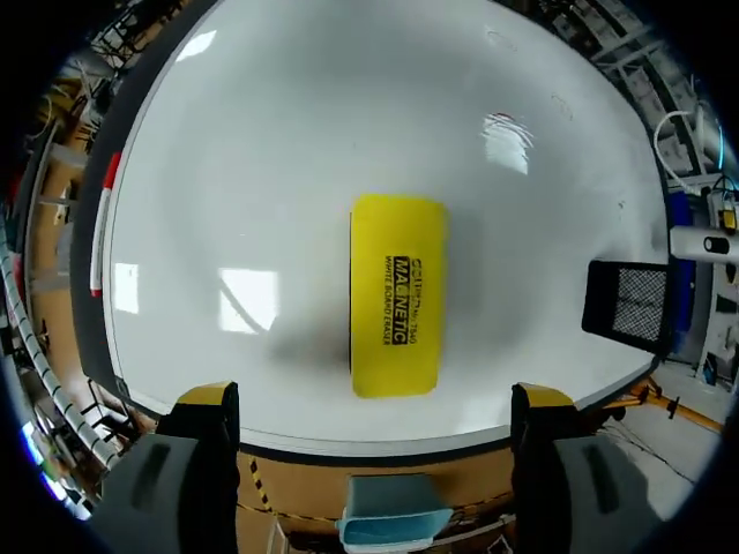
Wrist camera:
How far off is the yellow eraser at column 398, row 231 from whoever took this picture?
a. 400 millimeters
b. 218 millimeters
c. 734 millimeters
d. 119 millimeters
d. 119 millimeters
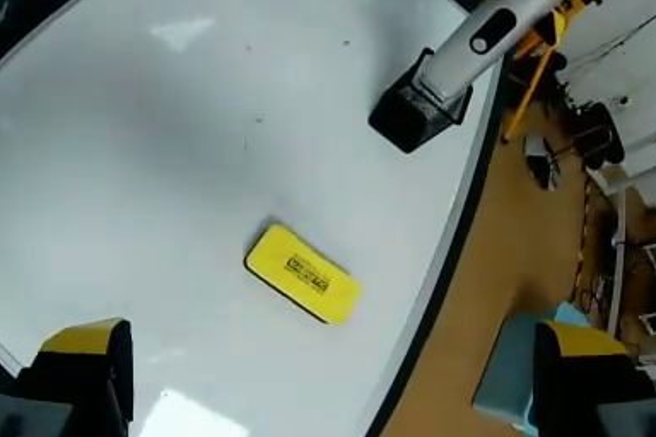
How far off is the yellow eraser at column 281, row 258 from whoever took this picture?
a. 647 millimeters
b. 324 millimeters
b. 324 millimeters
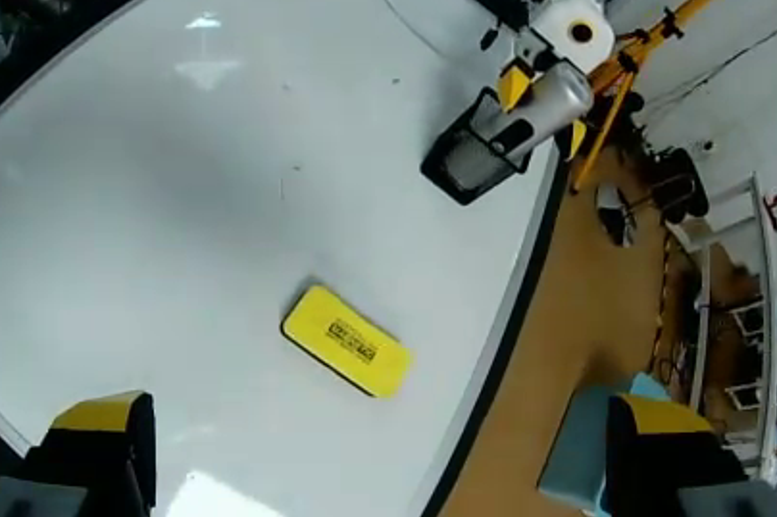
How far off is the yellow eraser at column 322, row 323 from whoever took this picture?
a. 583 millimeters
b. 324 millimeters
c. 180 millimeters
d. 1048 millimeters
b. 324 millimeters
